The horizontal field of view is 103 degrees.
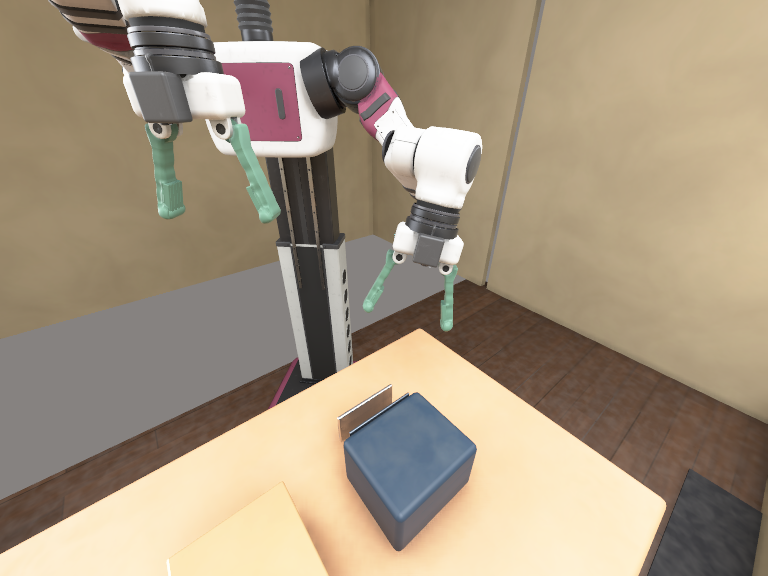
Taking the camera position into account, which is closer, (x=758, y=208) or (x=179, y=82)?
(x=179, y=82)

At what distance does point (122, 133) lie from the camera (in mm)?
1859

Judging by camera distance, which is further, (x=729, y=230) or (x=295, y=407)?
(x=729, y=230)

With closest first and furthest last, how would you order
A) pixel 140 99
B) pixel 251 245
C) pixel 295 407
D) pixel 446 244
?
pixel 140 99 < pixel 446 244 < pixel 295 407 < pixel 251 245

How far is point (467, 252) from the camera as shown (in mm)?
2455

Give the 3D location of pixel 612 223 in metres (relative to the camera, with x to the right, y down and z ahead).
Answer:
(1.214, -0.343, 1.623)

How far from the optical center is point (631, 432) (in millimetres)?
1364

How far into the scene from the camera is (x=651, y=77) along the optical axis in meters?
1.339

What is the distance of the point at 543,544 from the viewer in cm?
38.3

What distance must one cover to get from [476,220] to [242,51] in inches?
77.33

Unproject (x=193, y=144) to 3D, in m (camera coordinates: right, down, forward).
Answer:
(-1.307, -0.985, 2.095)

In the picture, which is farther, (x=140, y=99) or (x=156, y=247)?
(x=156, y=247)

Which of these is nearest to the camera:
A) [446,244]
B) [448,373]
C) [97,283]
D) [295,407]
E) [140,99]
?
[140,99]

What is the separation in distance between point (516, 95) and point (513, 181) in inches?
18.93

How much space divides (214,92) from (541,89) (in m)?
1.977

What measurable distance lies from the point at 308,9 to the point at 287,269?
2273 millimetres

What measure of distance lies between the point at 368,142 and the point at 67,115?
2.070 metres

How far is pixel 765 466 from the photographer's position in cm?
123.7

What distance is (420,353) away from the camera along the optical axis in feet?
2.220

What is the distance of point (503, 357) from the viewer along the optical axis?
1766 mm

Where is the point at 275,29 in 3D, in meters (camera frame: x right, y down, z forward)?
(-0.753, -1.794, 2.120)

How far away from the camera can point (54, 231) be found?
6.062 feet

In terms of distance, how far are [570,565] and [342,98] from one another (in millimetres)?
801
